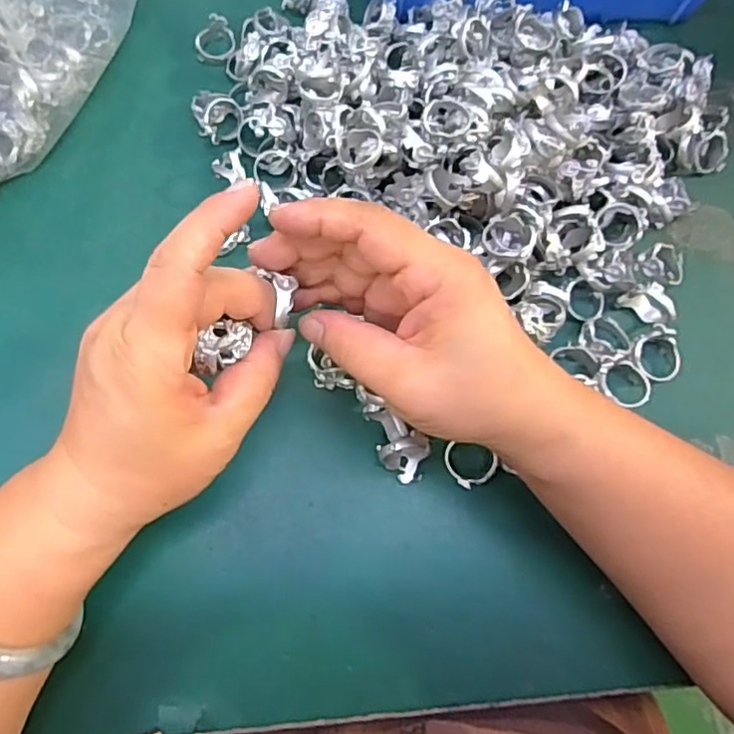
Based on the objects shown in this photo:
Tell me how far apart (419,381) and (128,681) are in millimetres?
184

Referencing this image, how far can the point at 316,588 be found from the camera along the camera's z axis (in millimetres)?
290

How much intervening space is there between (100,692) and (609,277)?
32.1 cm

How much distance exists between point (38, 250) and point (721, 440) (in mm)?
381

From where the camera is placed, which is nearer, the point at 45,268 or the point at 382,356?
the point at 382,356

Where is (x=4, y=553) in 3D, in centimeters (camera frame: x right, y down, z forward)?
(-13.2, 6.6, 20.8)

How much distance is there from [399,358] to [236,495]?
120mm

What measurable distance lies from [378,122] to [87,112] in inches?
7.26

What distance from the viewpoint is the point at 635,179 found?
1.143ft

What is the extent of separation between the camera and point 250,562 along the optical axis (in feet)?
0.95

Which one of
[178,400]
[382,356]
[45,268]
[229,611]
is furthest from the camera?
[45,268]

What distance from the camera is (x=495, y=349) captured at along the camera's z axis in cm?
22.9

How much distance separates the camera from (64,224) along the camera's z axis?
1.046 ft

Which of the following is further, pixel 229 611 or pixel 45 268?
pixel 45 268

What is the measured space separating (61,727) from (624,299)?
1.116 feet

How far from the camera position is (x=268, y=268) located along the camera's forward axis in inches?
9.60

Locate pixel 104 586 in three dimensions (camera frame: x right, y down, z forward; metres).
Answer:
(-0.123, 0.099, 0.272)

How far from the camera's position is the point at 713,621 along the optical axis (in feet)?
0.85

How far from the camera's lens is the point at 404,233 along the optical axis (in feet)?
0.71

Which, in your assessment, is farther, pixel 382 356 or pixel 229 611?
pixel 229 611

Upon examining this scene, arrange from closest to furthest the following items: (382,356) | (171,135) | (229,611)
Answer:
(382,356) < (229,611) < (171,135)

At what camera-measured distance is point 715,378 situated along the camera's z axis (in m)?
0.35

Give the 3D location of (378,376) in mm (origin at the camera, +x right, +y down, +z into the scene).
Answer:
(2, 2, 235)
